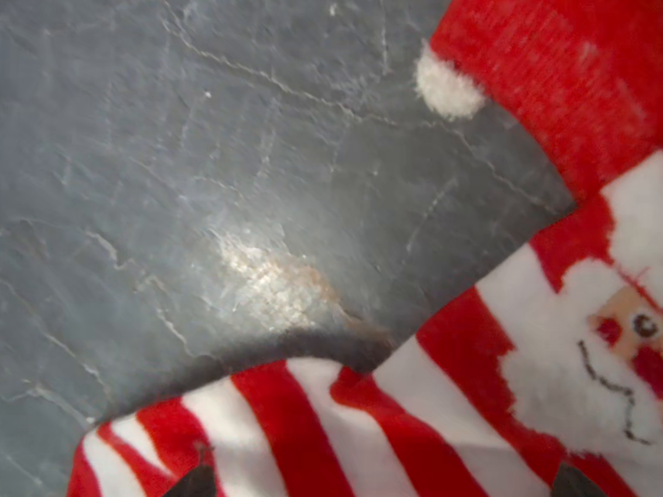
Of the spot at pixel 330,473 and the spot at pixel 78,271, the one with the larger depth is the spot at pixel 78,271.
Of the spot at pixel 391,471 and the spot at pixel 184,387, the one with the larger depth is the spot at pixel 184,387.
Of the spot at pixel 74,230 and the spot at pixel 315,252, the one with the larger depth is the spot at pixel 74,230.
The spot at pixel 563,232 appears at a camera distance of 8.1 cm.
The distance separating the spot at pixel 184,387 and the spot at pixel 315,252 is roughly 6.5 cm.
